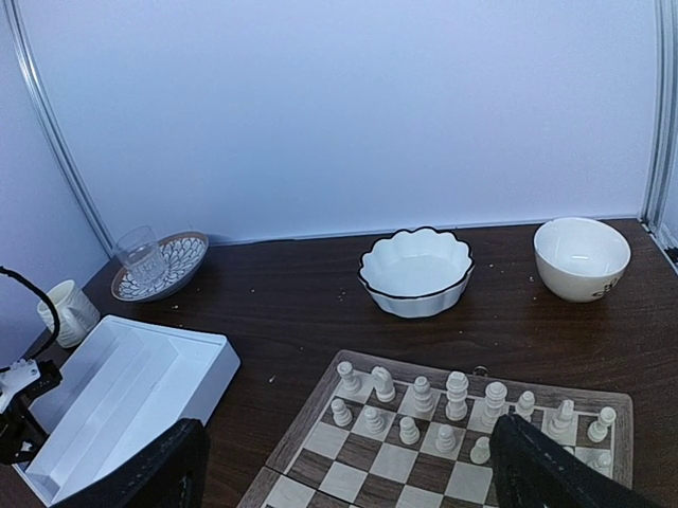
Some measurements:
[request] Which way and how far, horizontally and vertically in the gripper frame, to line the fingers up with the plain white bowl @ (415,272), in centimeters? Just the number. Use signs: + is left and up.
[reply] [-9.0, -12.3]
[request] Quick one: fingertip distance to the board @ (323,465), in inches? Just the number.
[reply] 7.9
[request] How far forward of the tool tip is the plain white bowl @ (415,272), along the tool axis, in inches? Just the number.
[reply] 13.8
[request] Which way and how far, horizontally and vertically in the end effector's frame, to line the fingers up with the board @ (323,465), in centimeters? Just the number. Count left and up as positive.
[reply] [1.9, -17.3]
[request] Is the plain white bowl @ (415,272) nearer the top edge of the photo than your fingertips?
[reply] yes
